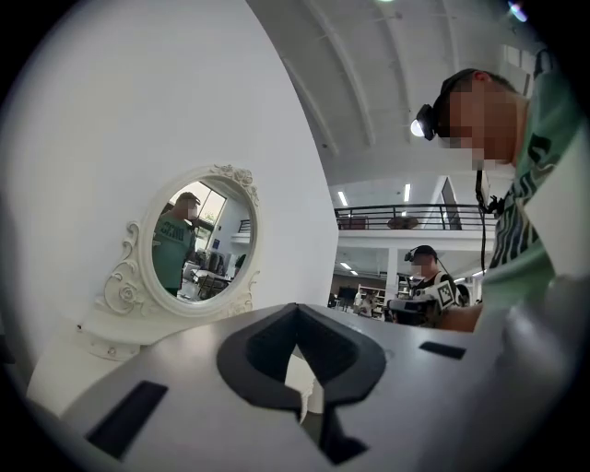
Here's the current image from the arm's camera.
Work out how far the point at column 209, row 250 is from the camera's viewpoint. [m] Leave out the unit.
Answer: 0.569
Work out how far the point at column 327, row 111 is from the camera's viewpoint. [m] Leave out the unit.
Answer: 3.821
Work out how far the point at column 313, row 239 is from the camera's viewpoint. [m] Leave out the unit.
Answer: 1.383
